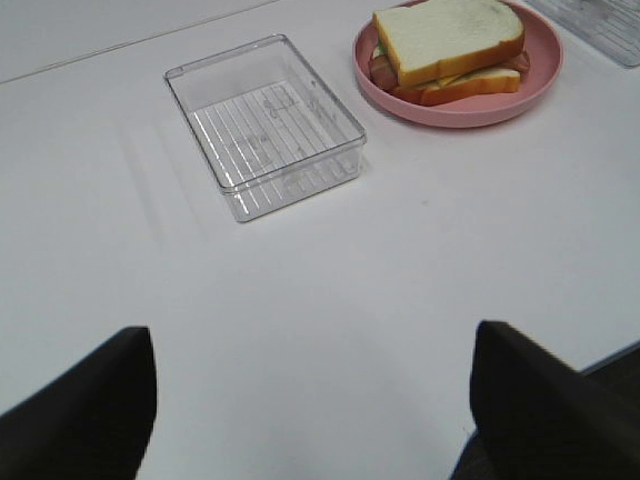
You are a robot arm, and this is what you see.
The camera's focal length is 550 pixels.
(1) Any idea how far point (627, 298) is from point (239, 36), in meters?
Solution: 0.501 m
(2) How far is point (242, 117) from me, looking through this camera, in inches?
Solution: 22.2 in
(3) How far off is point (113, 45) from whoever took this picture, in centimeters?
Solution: 66.6 cm
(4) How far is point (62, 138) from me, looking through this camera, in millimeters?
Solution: 562 mm
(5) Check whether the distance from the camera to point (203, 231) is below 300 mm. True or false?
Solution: false
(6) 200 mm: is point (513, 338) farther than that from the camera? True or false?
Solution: false
